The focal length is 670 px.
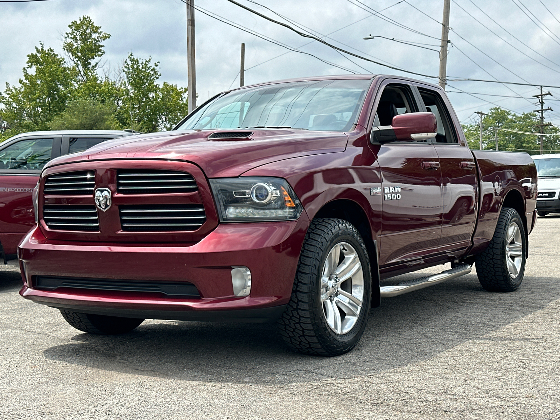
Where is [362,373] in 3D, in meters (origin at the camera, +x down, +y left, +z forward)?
(0.94, -0.48, 3.89)

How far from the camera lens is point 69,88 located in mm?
65125

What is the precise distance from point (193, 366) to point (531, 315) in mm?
3090

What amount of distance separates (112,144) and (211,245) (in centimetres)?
123

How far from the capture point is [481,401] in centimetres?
338

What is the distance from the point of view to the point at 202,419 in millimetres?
3115

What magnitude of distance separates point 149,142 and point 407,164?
6.72ft

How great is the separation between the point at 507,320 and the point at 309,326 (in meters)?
2.25

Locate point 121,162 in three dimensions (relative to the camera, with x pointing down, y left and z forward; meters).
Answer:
(-0.28, 0.93, 3.96)

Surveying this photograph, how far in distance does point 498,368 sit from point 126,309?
2.22 meters

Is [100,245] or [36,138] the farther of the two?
[36,138]

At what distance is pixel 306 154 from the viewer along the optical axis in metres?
4.21

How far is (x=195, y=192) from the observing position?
3770 mm

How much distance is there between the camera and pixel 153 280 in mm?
3816

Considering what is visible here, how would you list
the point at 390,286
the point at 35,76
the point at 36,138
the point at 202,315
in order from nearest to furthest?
the point at 202,315, the point at 390,286, the point at 36,138, the point at 35,76

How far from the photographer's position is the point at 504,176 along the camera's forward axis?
22.9 feet

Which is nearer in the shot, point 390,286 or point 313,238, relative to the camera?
point 313,238

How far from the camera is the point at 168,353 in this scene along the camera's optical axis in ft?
14.5

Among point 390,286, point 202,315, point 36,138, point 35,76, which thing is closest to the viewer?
point 202,315

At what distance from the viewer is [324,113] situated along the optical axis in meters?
5.12

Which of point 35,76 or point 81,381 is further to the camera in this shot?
point 35,76

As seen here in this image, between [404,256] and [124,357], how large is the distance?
2253mm

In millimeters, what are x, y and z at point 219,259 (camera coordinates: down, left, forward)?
(269, 330, 3684)
